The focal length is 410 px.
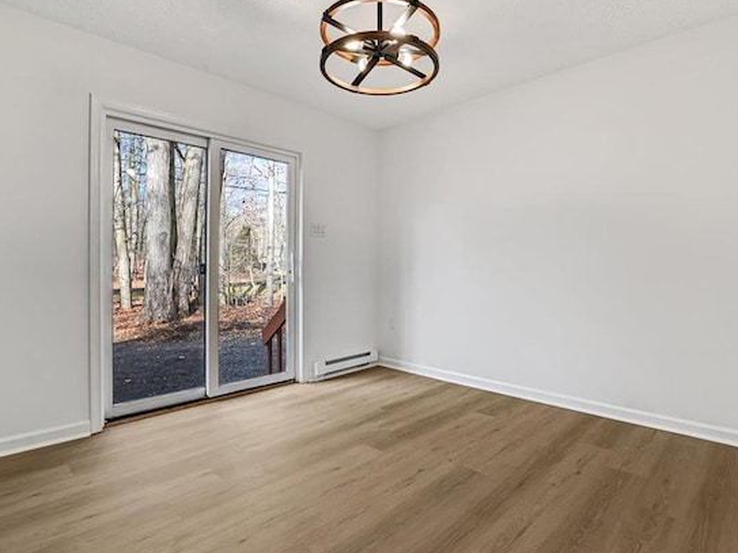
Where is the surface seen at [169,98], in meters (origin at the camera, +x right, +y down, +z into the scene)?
(-1.46, -1.31, 3.07)

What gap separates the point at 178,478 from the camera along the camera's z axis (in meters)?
2.16

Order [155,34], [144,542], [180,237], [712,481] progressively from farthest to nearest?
[180,237] → [155,34] → [712,481] → [144,542]

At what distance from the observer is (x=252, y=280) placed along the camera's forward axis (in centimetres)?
365

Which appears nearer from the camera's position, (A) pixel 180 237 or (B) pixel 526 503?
(B) pixel 526 503

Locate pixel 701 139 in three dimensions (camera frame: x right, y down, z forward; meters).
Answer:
(2.11, -0.87, 2.53)

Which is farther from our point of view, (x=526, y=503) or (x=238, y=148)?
(x=238, y=148)

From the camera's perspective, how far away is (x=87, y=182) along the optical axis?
2.74m

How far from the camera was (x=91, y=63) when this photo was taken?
2.75 m

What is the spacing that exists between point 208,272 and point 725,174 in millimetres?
3630

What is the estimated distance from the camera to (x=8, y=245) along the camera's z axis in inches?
97.5

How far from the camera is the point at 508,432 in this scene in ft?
8.86

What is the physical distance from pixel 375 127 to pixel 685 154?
283cm

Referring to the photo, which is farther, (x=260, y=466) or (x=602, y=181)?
(x=602, y=181)

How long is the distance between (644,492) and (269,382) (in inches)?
114

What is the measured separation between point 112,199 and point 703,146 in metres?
3.91

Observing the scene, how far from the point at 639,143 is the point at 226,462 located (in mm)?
3328

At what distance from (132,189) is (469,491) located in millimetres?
2951

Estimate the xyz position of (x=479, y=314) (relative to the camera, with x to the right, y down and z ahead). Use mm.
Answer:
(1002, 344, 3701)

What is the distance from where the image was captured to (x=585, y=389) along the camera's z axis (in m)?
3.06

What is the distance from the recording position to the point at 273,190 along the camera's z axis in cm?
381

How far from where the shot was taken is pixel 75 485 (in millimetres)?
2114

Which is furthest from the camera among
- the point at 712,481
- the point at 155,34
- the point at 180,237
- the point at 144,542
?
the point at 180,237
